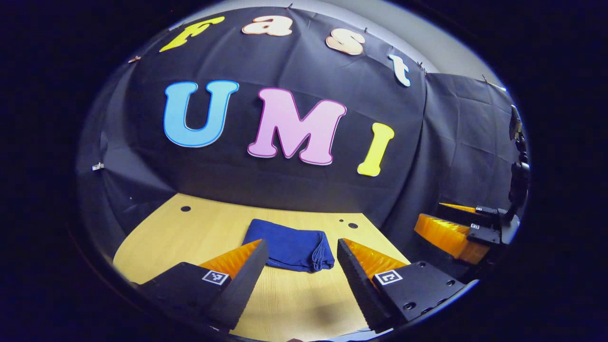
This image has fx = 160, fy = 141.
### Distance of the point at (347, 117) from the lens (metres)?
~0.591 metres

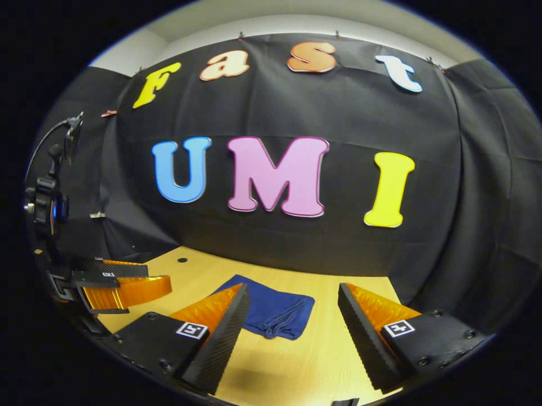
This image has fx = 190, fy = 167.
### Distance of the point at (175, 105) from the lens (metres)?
~0.672 metres

